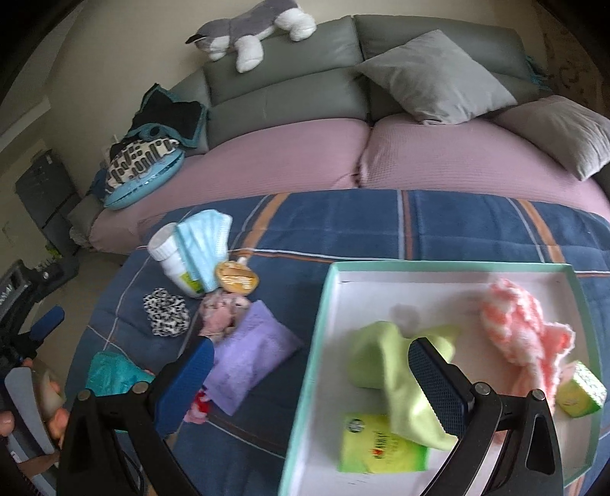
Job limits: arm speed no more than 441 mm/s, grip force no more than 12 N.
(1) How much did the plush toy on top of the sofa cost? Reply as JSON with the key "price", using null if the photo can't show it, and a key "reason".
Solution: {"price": null, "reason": "The photo does not show what the plush toy cost."}
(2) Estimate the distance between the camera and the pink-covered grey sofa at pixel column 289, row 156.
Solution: 537 mm.
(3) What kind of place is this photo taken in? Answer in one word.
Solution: Home
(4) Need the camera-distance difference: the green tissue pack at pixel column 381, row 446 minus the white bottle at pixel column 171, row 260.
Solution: -125 mm.
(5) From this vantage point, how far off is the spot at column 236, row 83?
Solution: 792 mm.
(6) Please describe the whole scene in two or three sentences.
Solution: A gripper reaches over a surface covered with a dark blue striped cloth, where a shallow white tray with a light green rim holds cloths and small green and yellow packs. More small items, including a purple packet and a white container, lie on the cloth to the left of the tray. Behind them is a grey sofa with pink seat covers, cushions and a plush toy on top.
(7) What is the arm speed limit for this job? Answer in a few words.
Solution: 441 mm/s
